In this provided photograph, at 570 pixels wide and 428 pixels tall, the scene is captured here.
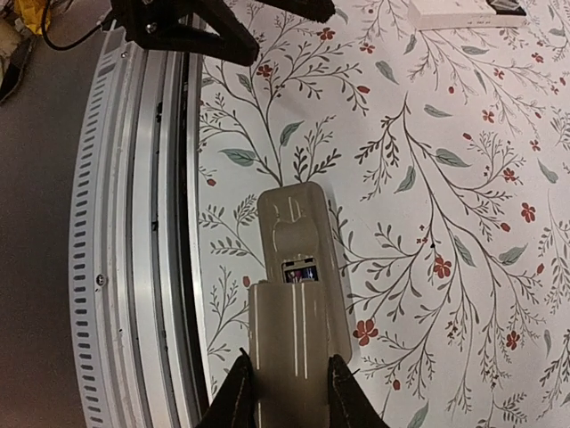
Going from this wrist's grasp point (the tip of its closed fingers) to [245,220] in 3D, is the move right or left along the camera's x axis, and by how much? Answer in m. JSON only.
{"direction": "left", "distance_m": 0.033}

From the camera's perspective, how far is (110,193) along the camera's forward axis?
26.2 centimetres

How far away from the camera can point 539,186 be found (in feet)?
0.660

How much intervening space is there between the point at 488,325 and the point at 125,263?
305mm

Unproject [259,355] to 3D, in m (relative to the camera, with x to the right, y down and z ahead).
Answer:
(-0.008, 0.042, 0.083)

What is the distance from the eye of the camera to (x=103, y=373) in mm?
218

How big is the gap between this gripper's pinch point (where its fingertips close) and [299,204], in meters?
0.128

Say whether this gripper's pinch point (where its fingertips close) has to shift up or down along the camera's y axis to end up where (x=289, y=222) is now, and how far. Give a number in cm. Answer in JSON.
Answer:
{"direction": "up", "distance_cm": 4.5}

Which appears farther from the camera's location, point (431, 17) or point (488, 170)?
point (431, 17)

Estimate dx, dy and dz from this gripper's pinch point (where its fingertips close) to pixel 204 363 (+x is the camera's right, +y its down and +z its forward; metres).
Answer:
(-0.066, 0.066, 0.119)

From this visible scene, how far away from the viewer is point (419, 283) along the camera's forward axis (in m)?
0.202

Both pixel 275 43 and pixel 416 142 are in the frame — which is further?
pixel 275 43

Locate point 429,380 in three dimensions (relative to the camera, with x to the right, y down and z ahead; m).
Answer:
(0.105, 0.123, 0.182)

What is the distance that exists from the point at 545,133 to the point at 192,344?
1.217ft

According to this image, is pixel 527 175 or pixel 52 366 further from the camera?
pixel 52 366

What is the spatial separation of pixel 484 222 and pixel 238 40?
0.214 m

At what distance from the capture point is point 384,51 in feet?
0.848

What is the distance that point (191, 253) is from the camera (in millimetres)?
237

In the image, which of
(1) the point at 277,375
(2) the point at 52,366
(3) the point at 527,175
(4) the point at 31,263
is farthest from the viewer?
(4) the point at 31,263

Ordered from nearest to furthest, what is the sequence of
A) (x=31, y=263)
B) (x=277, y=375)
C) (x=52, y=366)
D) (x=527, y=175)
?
(x=277, y=375), (x=527, y=175), (x=52, y=366), (x=31, y=263)

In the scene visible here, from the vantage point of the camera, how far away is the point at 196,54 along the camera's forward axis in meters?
0.297

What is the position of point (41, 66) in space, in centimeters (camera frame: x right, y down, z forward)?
(-43.2, -25.6, 37.1)

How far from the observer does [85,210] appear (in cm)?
26.3

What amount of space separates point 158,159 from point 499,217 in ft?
0.987

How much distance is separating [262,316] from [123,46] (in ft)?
1.333

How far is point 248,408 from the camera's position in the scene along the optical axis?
68 mm

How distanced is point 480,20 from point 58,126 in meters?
0.525
